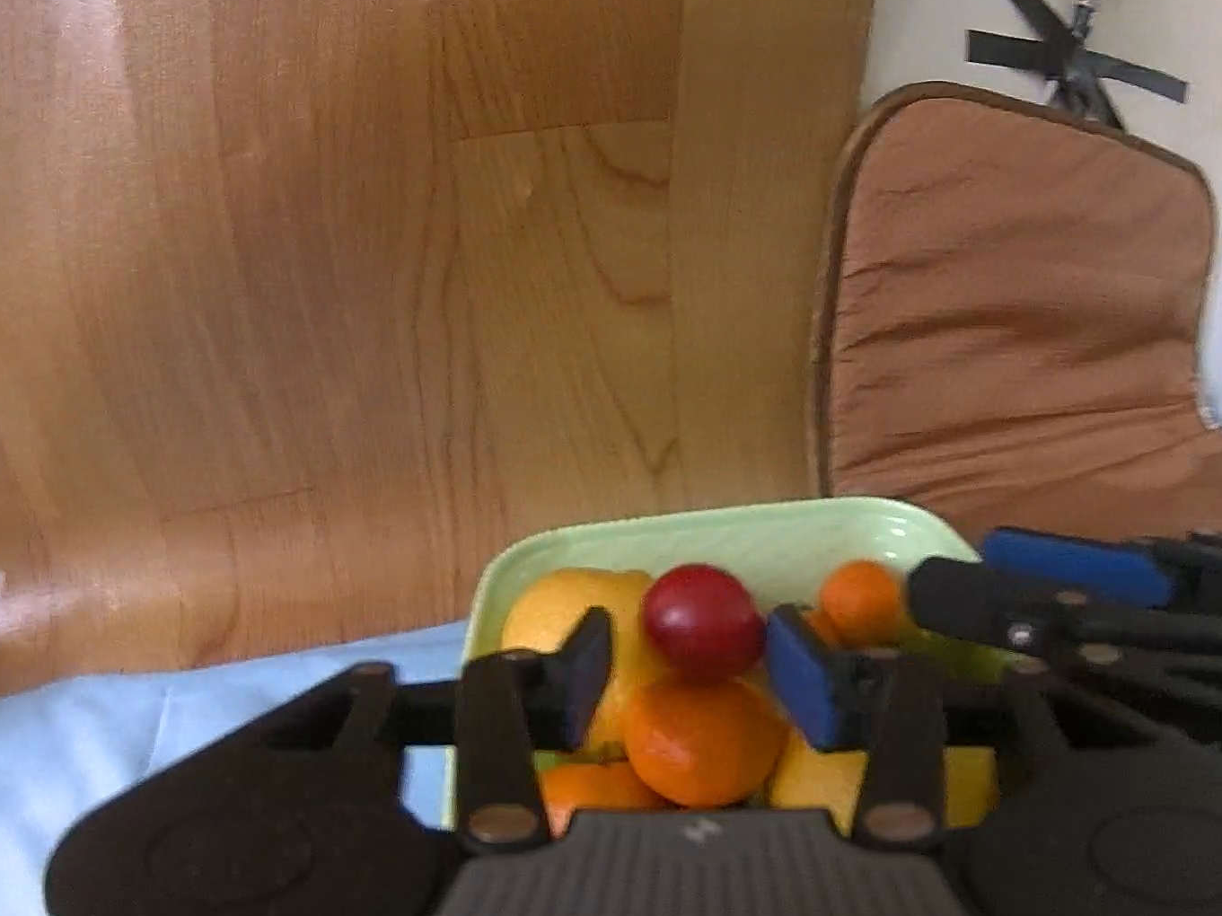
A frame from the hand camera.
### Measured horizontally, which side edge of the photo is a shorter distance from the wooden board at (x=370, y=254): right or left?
Left

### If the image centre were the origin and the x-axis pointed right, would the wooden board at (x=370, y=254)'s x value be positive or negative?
Negative

